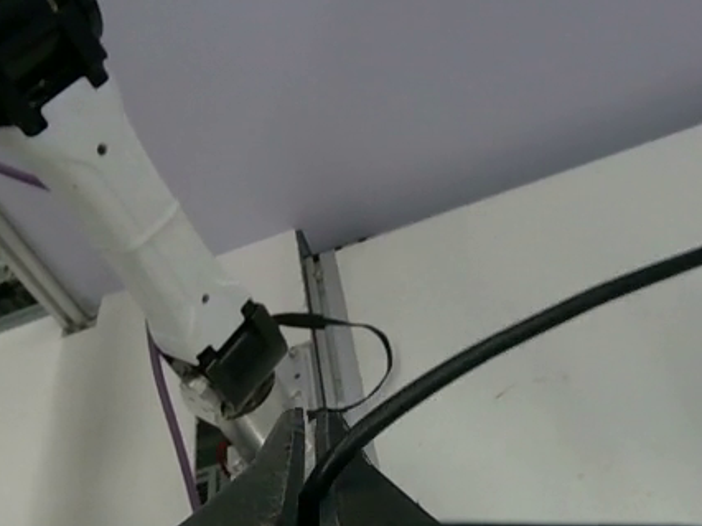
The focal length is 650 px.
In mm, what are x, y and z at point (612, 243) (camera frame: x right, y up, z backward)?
(250, 18, -636)

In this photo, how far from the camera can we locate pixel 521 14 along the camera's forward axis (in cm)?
66.0

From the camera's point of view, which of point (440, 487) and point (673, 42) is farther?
point (673, 42)

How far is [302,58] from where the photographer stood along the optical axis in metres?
0.656

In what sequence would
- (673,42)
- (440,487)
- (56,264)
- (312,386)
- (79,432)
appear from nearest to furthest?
1. (440,487)
2. (312,386)
3. (79,432)
4. (673,42)
5. (56,264)

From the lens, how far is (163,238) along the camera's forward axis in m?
0.397

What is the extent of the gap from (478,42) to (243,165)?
27.6 cm

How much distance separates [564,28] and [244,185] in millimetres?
370

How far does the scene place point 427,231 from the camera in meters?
0.733

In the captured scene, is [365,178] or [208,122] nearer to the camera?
[208,122]

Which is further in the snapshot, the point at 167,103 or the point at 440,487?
the point at 167,103

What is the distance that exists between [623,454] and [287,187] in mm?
447

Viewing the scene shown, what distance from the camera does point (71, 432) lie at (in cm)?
65.7

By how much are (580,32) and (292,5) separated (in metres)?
0.292

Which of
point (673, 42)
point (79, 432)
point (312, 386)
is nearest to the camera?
point (312, 386)

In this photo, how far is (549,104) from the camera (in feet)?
2.380

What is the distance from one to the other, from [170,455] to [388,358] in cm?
22.7

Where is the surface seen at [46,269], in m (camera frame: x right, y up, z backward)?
(-0.358, -0.008, -0.744)

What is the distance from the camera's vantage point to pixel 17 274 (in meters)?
0.727

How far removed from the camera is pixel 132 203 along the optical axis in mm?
377

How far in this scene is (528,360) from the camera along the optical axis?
1.853 ft

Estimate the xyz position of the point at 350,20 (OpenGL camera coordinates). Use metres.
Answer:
(-0.002, 0.232, -0.640)

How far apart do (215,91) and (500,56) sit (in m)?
0.292
